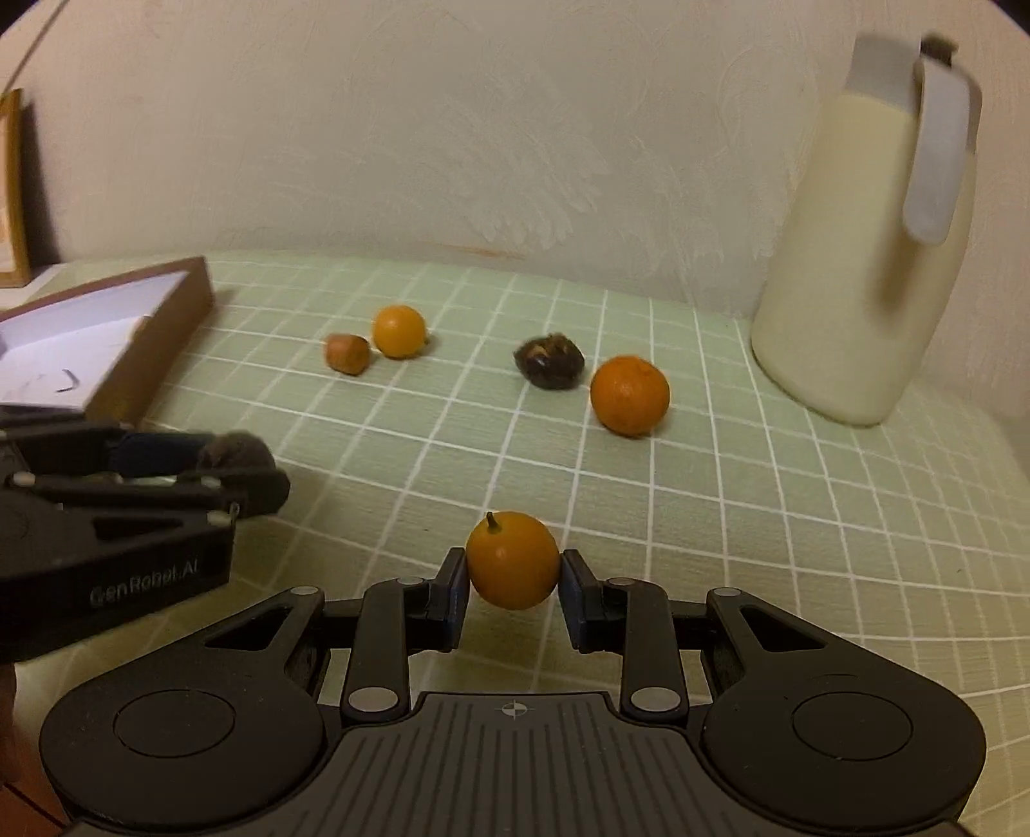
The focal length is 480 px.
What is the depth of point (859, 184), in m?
0.19
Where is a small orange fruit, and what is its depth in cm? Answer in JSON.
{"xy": [631, 396], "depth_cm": 23.7}
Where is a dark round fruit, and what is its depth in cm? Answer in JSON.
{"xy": [548, 361], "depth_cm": 26.9}
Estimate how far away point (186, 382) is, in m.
0.27
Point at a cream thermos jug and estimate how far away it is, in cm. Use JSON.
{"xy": [863, 268], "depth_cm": 21.4}
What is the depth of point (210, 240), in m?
0.44
